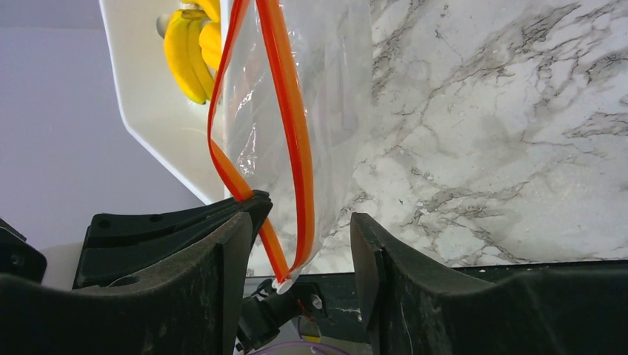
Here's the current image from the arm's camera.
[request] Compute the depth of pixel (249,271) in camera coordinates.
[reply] 77.7cm
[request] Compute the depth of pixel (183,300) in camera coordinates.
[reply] 7.1cm
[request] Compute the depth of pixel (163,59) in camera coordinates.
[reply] 65.3cm
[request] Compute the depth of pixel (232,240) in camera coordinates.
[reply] 11.2cm
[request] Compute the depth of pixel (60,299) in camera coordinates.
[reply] 4.1cm
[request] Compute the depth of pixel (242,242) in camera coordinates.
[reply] 12.9cm
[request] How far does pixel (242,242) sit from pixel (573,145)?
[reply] 28.7cm
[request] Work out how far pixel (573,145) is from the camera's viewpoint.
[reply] 26.6cm
